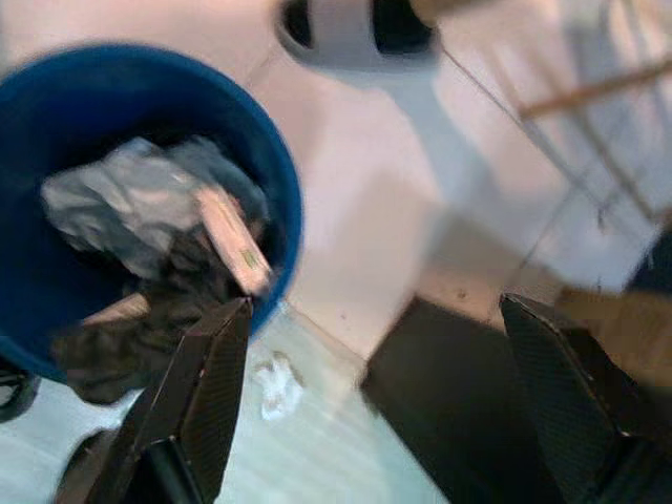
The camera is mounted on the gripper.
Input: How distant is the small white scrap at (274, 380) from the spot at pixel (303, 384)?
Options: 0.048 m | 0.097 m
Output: 0.048 m
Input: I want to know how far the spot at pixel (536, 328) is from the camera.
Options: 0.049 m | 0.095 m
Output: 0.095 m
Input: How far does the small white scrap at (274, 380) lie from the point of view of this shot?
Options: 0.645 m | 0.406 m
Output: 0.645 m
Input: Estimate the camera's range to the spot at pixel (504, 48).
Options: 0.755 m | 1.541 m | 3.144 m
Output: 0.755 m
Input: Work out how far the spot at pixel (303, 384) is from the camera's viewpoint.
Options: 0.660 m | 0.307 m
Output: 0.660 m
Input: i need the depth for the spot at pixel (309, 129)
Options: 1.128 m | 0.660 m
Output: 0.660 m
